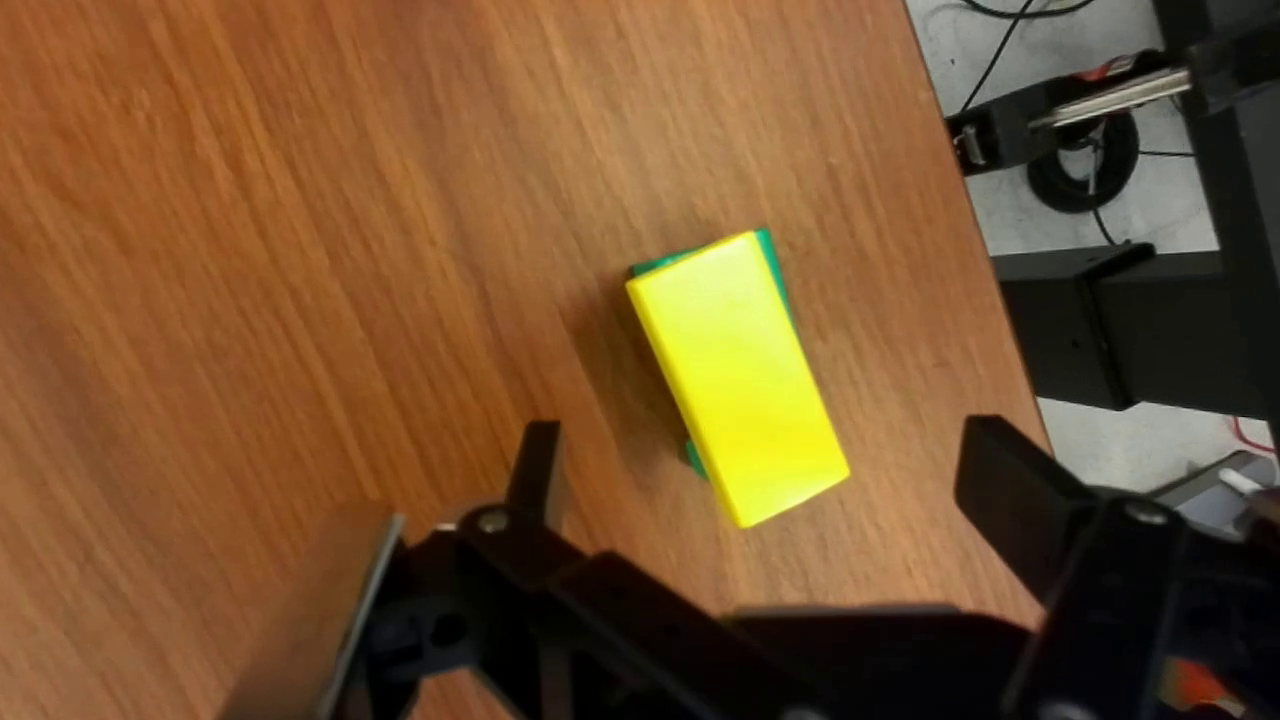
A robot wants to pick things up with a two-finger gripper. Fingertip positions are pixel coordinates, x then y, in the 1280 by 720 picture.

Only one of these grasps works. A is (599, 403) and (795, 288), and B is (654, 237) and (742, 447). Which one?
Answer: A

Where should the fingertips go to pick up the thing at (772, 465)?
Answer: [[615, 414], [800, 328]]

